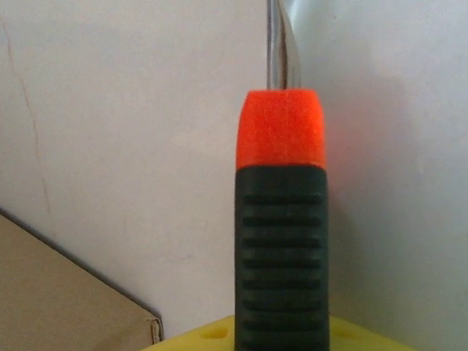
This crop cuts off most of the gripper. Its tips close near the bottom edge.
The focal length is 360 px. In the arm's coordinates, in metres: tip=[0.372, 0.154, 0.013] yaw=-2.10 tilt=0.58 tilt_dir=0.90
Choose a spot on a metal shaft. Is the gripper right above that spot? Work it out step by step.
Metal shaft: pixel (278, 37)
Spot straight below the gripper: (288, 328)
Offset right in the image ≈ -0.002 m
Offset up in the image ≈ 0.072 m
Image right, in the arm's axes = (cos(yaw), sin(yaw)) = (cos(-2.10), sin(-2.10)) = (-0.505, -0.863)
Image up, in the arm's axes = (-sin(yaw), cos(yaw)) = (0.863, -0.505)
Move = offset right · image right + offset up · image up = -0.002 · (-0.505, -0.863) + 0.072 · (0.863, -0.505) = (0.063, -0.035) m
New position = tip + move = (0.372, 0.154) + (0.063, -0.035) = (0.435, 0.119) m
Distance to move = √(0.063² + (-0.035)²) = 0.072 m
Lined up (within 0.02 m)? 0.072 ≥ 0.02, so no
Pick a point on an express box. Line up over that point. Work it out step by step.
Express box: pixel (55, 298)
Spot straight below the gripper: (288, 328)
Offset right in the image ≈ -0.100 m
Offset up in the image ≈ -0.021 m, ignoring height (the point only appears above the landing spot because of the viewpoint)
Image right, in the arm's axes = (cos(yaw), sin(yaw)) = (cos(-2.10), sin(-2.10)) = (-0.505, -0.863)
Image up, in the arm's axes = (-sin(yaw), cos(yaw)) = (0.863, -0.505)
Move = offset right · image right + offset up · image up = -0.100 · (-0.505, -0.863) + (-0.021) · (0.863, -0.505) = (0.032, 0.097) m
New position = tip + move = (0.372, 0.154) + (0.032, 0.097) = (0.404, 0.251) m
Distance to move = √(0.032² + 0.097²) = 0.102 m
Lined up to begin with (within 0.02 m)? 0.102 ≥ 0.02, so no
